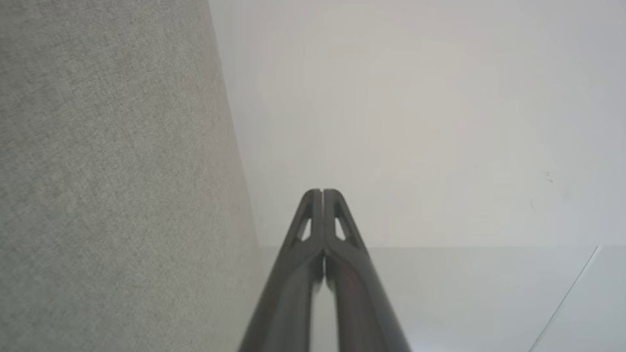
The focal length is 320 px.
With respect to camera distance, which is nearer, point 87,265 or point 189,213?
point 87,265

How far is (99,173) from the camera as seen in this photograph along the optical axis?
0.602ft

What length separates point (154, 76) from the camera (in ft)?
0.785

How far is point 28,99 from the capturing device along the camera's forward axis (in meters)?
0.140

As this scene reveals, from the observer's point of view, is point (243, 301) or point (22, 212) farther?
point (243, 301)

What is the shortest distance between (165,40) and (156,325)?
222 millimetres

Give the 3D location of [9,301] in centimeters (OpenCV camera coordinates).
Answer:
(-13.0, 5.4, 13.6)

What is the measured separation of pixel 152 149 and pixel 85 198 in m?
0.070

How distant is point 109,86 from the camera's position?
189mm

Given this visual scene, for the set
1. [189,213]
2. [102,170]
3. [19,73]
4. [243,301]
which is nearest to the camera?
[19,73]

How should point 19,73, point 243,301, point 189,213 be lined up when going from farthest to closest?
point 243,301 → point 189,213 → point 19,73

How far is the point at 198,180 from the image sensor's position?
320 millimetres

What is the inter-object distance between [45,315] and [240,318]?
0.320 meters

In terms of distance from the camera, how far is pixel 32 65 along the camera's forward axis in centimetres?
14.1

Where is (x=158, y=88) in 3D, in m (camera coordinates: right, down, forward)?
(-0.118, -0.067, 0.245)

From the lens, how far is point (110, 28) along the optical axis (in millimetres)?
189

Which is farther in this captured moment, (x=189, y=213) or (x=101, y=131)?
(x=189, y=213)

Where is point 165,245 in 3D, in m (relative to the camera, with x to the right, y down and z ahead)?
(-0.115, 0.054, 0.254)

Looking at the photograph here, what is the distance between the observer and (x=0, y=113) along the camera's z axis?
0.423ft

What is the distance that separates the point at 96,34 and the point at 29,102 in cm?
6.0

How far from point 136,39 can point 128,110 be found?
51 mm

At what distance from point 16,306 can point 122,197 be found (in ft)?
0.256

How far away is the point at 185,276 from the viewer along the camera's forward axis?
0.932 feet
